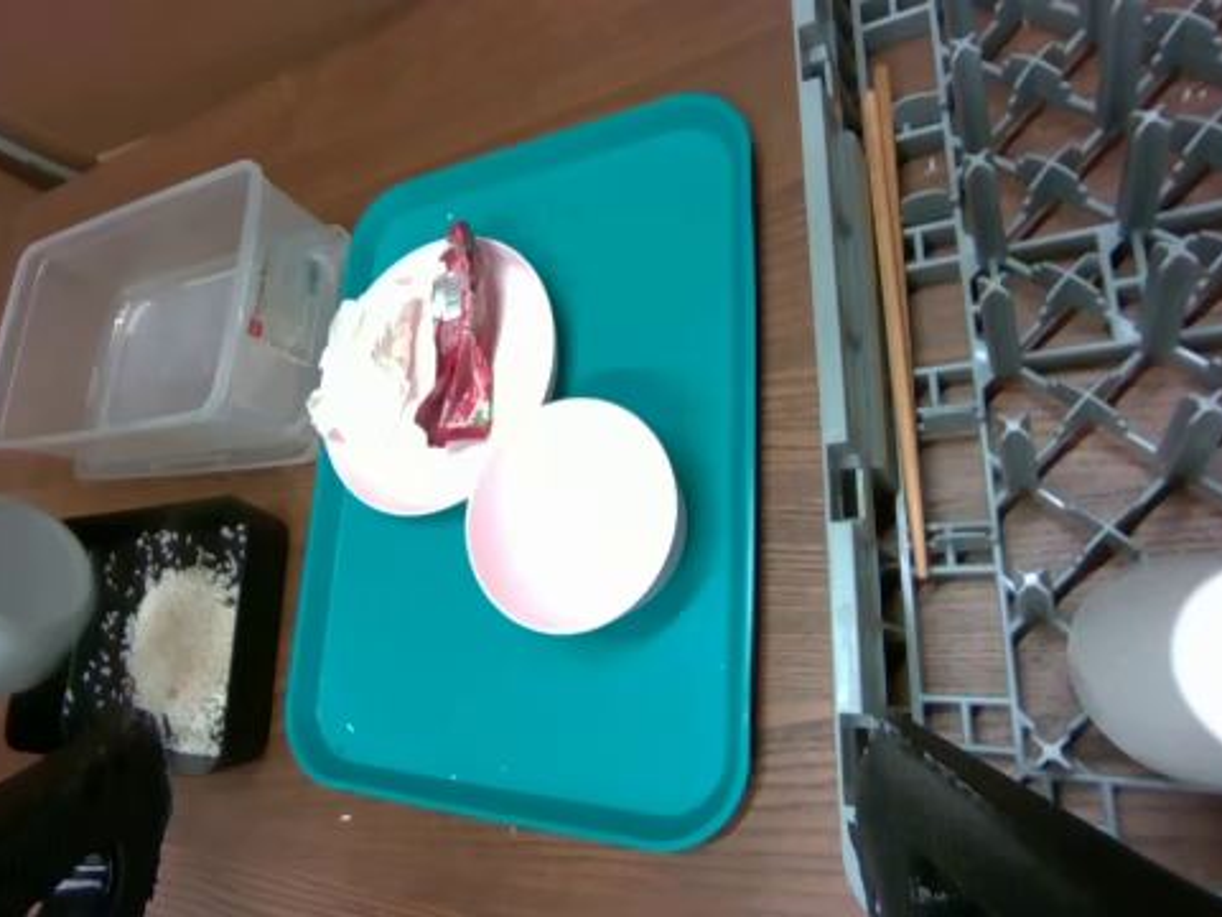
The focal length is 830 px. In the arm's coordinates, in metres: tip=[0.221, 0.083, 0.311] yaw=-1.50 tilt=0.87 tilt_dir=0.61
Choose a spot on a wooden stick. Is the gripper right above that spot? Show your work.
Wooden stick: at (892, 289)
Spot straight below the gripper: (896, 720)
Gap right in the image ≈ 0.023 m
Gap up in the image ≈ 0.189 m
Image right, in the arm's axes = (cos(yaw), sin(yaw)) = (cos(-1.50), sin(-1.50)) = (0.071, -0.997)
Image up, in the arm's axes = (-sin(yaw), cos(yaw)) = (0.997, 0.071)
Move = gap right × image right + gap up × image up = 0.023 × (0.071, -0.997) + 0.189 × (0.997, 0.071) = (0.190, -0.010) m
New position = tip + move = (0.221, 0.083) + (0.190, -0.010) = (0.411, 0.073) m
Distance to move = √(0.190² + (-0.010)²) = 0.190 m
Lined up (within 0.02 m)? 0.190 ≥ 0.02, so no
